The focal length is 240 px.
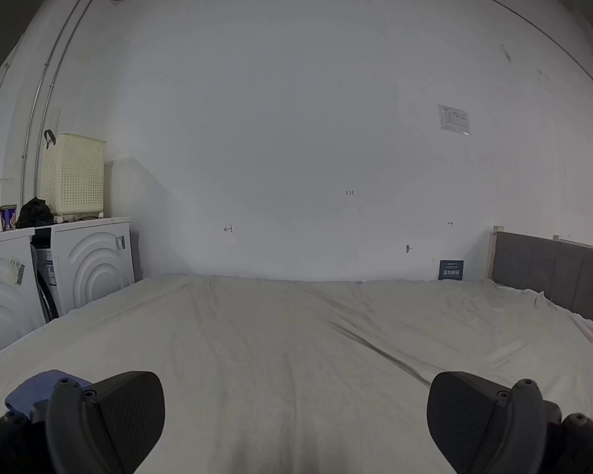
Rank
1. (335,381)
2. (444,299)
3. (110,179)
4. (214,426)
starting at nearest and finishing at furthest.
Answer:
1. (214,426)
2. (335,381)
3. (444,299)
4. (110,179)

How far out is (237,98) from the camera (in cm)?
117.3

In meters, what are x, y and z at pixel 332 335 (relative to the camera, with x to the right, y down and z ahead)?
(0.100, 0.266, 0.599)

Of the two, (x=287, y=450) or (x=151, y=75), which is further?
(x=151, y=75)

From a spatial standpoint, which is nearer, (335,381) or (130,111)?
(335,381)

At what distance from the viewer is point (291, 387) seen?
15.47 inches

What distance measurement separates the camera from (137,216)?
1267 mm

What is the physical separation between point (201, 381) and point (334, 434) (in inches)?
10.84

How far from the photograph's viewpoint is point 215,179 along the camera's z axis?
122.3cm

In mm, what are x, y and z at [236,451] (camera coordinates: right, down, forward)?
(-87, 308, 237)

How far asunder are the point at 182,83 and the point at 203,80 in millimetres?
145

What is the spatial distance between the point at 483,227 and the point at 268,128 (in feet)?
4.552

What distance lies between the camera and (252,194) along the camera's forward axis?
1.220 meters

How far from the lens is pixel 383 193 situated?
1183 mm

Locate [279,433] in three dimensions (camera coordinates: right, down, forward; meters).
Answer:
(-0.025, 0.305, 0.282)

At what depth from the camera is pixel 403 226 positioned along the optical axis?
3.911 ft

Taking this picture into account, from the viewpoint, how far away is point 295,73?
3.751 feet

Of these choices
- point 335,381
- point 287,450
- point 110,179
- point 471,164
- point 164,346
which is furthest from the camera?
point 110,179

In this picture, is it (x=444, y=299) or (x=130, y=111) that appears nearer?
(x=444, y=299)

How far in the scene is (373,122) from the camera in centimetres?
115.1

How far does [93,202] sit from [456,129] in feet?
7.191

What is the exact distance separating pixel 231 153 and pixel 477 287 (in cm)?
146.5

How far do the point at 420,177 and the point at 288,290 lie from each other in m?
0.924
